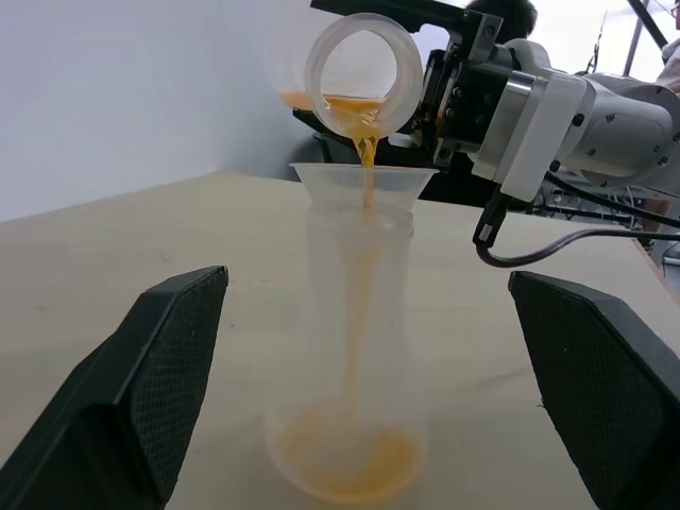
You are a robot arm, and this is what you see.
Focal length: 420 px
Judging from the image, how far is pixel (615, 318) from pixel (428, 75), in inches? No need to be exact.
Straight line: 7 in.

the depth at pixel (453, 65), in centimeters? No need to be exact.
Pixel (453, 65) sits about 19 cm away.

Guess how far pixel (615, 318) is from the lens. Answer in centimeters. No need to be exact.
It's about 7 cm away.

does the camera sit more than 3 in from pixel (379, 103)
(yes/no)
Yes.

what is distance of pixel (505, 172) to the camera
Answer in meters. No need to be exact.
The depth is 0.18 m.

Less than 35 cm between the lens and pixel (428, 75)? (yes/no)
Yes.

